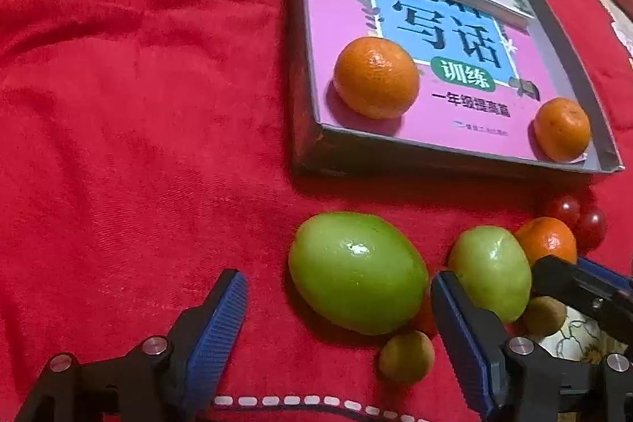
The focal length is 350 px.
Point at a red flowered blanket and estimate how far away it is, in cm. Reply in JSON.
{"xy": [93, 133], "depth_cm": 11.4}
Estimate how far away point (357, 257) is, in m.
0.11
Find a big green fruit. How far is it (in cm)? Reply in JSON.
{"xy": [356, 271], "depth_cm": 11.3}
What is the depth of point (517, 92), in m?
0.22
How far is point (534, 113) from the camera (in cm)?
21.8
